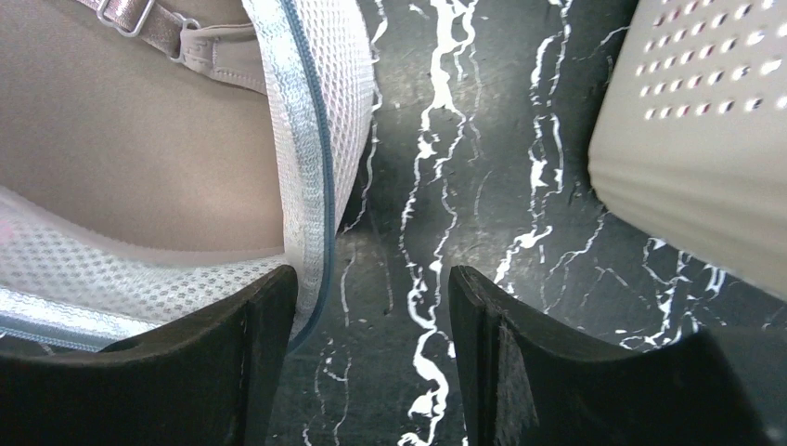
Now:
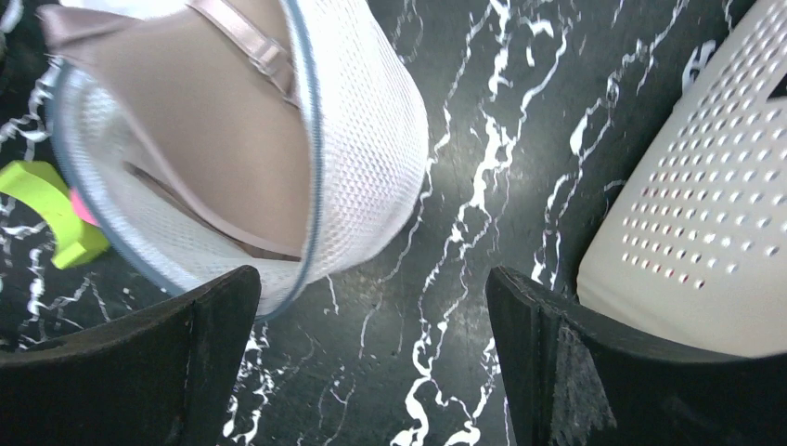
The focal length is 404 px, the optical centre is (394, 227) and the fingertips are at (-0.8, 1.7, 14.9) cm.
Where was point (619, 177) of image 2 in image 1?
[619, 20]
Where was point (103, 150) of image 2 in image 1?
out of view
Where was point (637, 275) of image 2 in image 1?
[671, 130]
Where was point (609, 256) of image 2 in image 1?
[626, 124]
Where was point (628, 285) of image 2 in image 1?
[659, 148]
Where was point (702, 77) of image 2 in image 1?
out of view
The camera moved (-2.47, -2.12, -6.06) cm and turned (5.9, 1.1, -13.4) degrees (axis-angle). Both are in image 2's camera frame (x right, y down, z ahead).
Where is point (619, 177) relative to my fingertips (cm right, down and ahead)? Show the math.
Match in image 1: (619, 20)
Lens distortion: small
Corrected for the turn = (619, 20) rotated by (-5.9, -1.1, 13.4) degrees = (636, 125)
Parallax in y = 125 - 177 = -52 px
Pixels from centre = 125 - 227 = -102 px
Depth = (focal length × move down - pixels from centre × move ahead) / parallax = (404 × (-2.12) - (-102) × (-6.06)) / (-52) = (-856.48 - 618.12) / (-52) = -1474.6 / (-52) = 28.4 cm
Right of the camera ≈ 16.1 cm
Down from the camera ≈ -3.5 cm
Offset = (right, down, depth) - fingertips = (16.1, -3.5, 28.4) - (-0.8, 1.7, 14.9) = (16.9, -5.2, 13.5) cm
Between the fingers? no
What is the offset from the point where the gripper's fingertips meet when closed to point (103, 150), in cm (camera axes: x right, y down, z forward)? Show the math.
Match in image 1: out of view, so can't triangulate
Depth ≈ 17.4 cm
Right of the camera ≈ -12.7 cm
Down from the camera ≈ -3.4 cm
Offset = (right, down, depth) - fingertips = (-12.7, -3.4, 17.4) - (-0.8, 1.7, 14.9) = (-11.9, -5.1, 2.5) cm
Between the fingers? no
